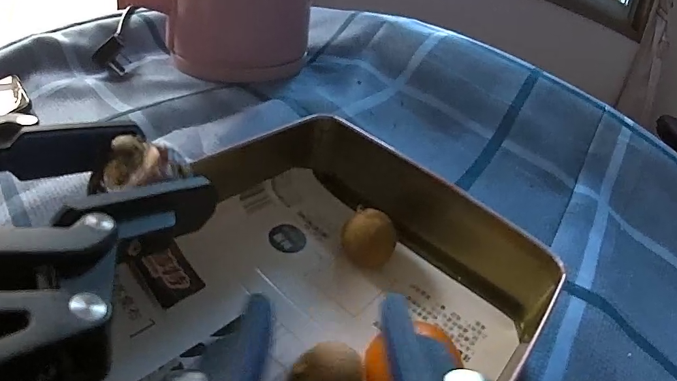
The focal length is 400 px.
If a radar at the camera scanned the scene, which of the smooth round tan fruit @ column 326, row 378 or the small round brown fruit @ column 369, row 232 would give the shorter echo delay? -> the smooth round tan fruit
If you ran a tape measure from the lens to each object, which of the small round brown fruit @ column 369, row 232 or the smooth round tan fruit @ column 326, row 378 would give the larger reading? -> the small round brown fruit
